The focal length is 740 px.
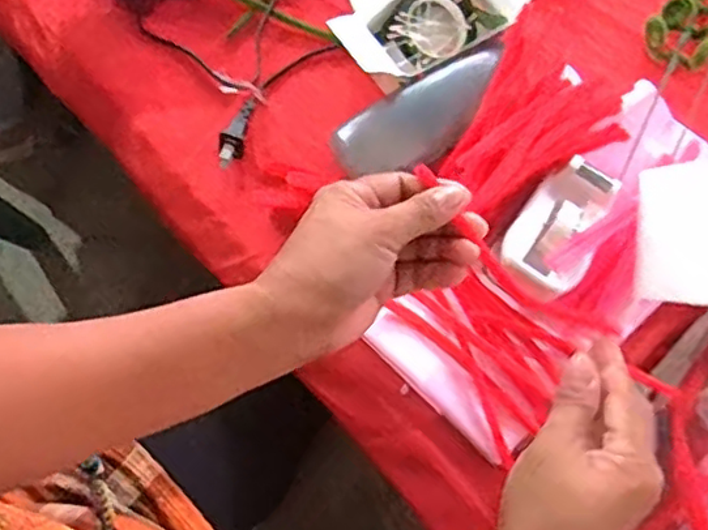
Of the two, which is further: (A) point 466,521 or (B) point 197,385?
(A) point 466,521

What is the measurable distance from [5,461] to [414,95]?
0.343 m

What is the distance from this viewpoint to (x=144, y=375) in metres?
0.357

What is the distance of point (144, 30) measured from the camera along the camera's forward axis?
54.9 centimetres

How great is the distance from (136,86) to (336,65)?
0.499 ft

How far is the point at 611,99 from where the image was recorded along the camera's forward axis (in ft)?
1.733

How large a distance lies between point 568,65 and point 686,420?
254 millimetres

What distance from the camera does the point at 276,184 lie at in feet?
1.715

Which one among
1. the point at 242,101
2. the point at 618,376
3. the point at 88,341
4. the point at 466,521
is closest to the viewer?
the point at 88,341

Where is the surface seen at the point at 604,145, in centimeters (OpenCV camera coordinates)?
(17.5, -8.5, 53.0)

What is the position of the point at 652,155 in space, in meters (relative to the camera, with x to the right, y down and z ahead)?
(0.212, -0.079, 0.539)

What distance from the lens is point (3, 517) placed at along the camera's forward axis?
0.240 metres

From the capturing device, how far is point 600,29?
583 mm

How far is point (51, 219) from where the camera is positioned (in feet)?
3.424

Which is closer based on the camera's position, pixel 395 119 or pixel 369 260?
pixel 369 260

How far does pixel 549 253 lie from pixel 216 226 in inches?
8.82

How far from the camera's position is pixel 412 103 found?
1.686 ft

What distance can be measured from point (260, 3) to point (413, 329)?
28.0 centimetres

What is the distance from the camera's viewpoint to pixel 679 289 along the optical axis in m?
0.491

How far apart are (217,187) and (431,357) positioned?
190mm

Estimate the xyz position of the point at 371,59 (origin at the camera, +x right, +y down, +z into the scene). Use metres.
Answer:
(0.012, -0.143, 0.505)

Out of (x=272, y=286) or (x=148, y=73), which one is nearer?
(x=272, y=286)

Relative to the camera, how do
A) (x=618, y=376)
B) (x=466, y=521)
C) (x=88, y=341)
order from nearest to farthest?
(x=88, y=341) → (x=618, y=376) → (x=466, y=521)
